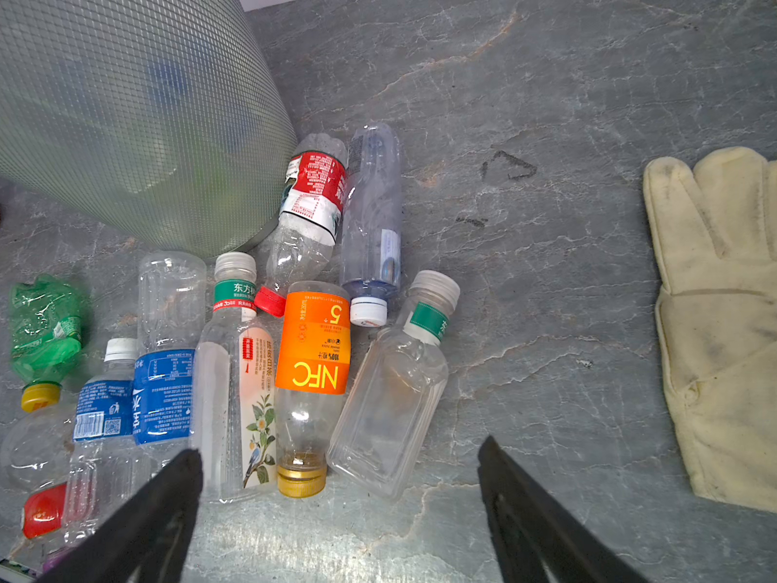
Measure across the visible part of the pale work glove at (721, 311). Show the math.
True size ~ 24.8 cm
Endpoints: (721, 149), (721, 502)
Size in the image = 502 - 149 = 353 px
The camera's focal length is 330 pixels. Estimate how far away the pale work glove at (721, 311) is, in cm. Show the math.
Depth = focal length * true size / size in the image = 330 * 24.8 / 353 = 23.2 cm
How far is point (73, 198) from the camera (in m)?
0.250
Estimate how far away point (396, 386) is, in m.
0.241
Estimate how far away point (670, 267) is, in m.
0.254
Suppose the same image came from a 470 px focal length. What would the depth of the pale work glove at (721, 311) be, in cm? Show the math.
Depth = focal length * true size / size in the image = 470 * 24.8 / 353 = 33.0 cm
